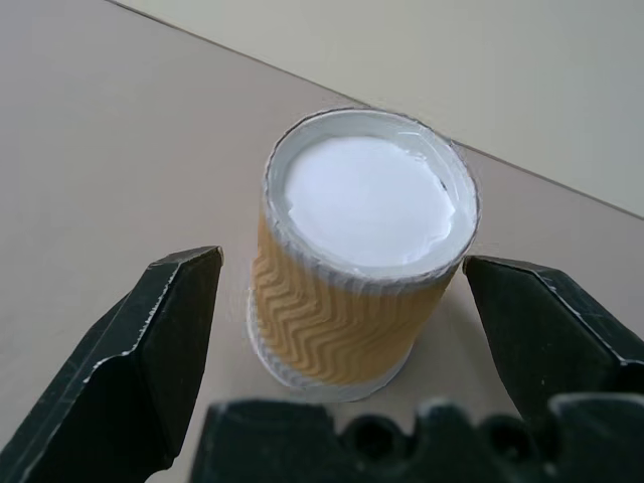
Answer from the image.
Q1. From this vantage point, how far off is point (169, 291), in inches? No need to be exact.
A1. Somewhere near 3 inches.

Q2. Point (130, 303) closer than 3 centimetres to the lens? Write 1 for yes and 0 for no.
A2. 0

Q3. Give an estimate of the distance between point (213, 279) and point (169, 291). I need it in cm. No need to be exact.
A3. I'd say 4 centimetres.

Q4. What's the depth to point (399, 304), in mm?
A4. Somewhere near 94 millimetres.

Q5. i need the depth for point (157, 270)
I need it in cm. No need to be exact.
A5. Its depth is about 7 centimetres.

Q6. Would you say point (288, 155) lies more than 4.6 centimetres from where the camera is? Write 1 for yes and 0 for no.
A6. 1

